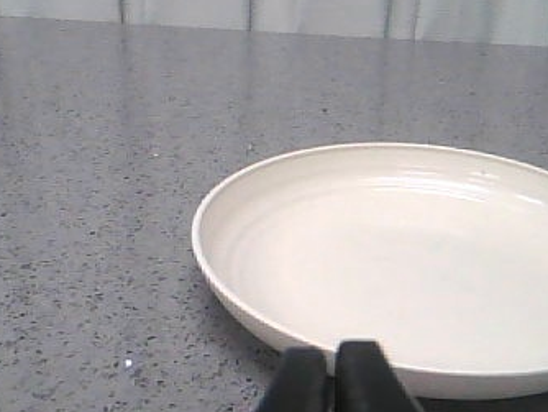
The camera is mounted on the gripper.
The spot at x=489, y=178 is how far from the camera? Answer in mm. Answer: That's 410 millimetres.
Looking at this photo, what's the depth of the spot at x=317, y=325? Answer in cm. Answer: About 31.2 centimetres.
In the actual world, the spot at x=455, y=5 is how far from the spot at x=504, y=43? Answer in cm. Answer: It comes to 6.4 centimetres.
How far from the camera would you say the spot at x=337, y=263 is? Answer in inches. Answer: I'd estimate 14.0 inches.
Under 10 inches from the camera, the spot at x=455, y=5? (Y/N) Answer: N.
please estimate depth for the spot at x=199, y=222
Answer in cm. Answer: Close to 33.8 centimetres.
